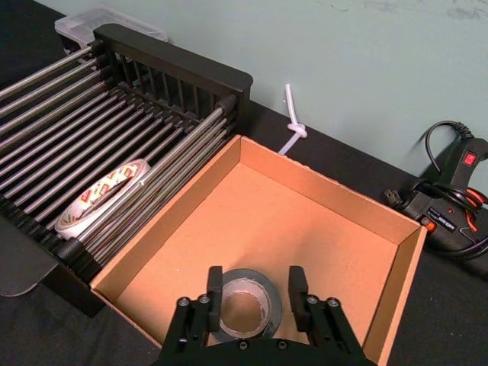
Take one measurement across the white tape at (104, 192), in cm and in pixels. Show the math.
True size: about 8.9 cm
Edge pixels: (59, 233), (140, 159)
Apparent size = sqrt((140 - 59)^2 + (233 - 159)^2) = 110 px
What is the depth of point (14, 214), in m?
0.28
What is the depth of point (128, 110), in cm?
38.1
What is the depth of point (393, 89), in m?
0.31
